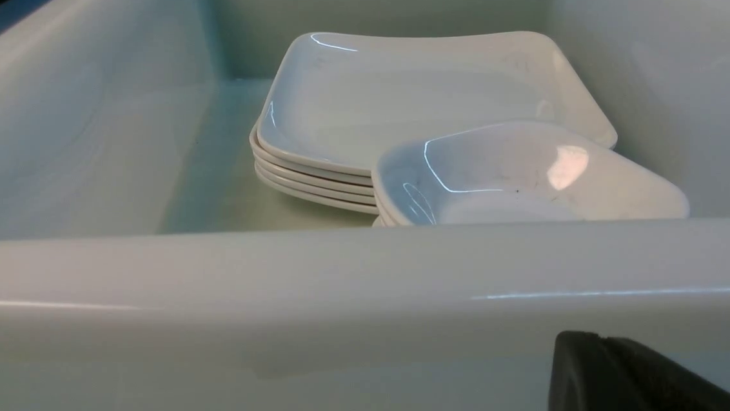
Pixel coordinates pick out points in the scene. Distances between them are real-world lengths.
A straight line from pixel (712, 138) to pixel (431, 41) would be 26.5 centimetres long.
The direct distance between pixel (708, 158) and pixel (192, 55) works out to 39.9 centimetres.
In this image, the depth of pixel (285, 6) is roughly 56.6 centimetres.
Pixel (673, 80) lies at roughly 37.8 centimetres from the camera.
